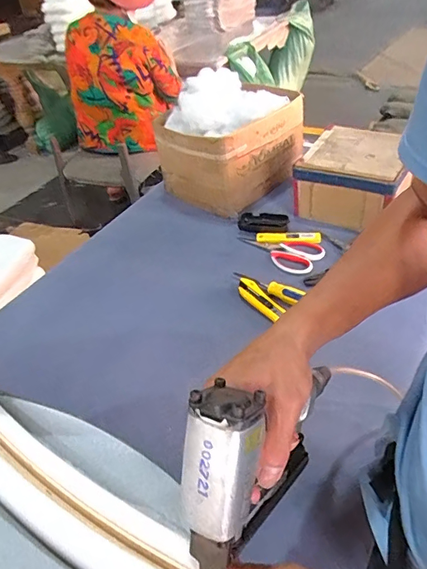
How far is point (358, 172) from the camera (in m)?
0.903
